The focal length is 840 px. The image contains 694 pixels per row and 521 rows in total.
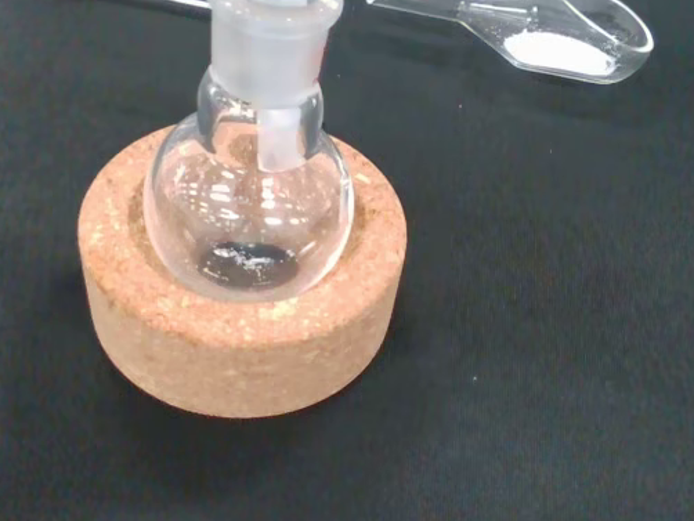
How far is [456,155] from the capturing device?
10.83 inches

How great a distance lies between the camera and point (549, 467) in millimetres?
201

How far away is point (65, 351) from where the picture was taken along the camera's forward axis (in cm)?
20.7

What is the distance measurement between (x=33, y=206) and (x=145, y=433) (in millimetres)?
81

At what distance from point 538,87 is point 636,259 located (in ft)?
0.278

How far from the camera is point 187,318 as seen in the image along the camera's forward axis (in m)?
0.182

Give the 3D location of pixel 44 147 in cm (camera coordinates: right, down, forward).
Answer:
(-9.0, -3.4, 25.5)

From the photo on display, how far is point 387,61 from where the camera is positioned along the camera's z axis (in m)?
0.307

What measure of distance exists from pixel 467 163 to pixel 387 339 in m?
0.079

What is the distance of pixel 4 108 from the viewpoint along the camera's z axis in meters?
0.265

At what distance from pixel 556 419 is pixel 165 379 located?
96 millimetres

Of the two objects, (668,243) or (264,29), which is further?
(668,243)

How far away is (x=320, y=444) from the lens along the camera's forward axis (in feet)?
0.650

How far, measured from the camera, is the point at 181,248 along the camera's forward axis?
0.188 metres

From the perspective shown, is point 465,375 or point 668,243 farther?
point 668,243

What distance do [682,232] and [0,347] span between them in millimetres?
198

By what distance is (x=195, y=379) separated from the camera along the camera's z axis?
18.9 centimetres

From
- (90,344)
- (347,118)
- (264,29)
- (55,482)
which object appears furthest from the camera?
(347,118)

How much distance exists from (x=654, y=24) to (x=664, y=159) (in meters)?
0.090

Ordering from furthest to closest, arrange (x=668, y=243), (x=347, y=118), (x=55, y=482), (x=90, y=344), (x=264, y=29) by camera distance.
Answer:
(x=347, y=118) → (x=668, y=243) → (x=90, y=344) → (x=55, y=482) → (x=264, y=29)

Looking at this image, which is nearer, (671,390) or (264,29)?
(264,29)

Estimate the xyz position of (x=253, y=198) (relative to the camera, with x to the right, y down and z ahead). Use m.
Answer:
(-0.020, -0.013, 0.183)

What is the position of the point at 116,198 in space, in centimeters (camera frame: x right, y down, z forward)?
(-5.5, -1.5, 20.3)
